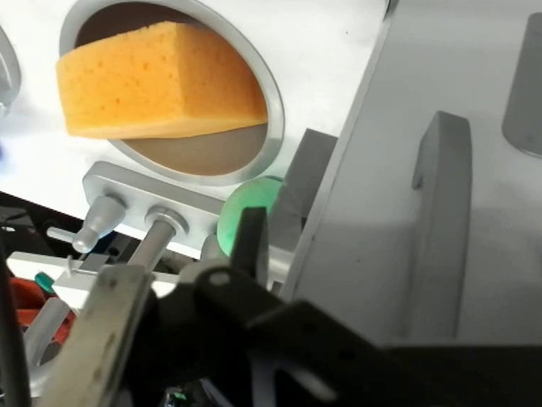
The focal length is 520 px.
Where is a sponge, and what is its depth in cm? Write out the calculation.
Pixel: (157, 82)
Edge pixels: (60, 96), (249, 69)
Size in the image = √((249 - 60)² + (96 - 69)²) = 191 px
Real size ≈ 11.7 cm
Distance = focal length · real size / size in the image = 520 · 11.7 / 191 = 31.9 cm
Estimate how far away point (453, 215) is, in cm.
14.9
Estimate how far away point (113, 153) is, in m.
0.409
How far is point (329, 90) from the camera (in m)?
0.316
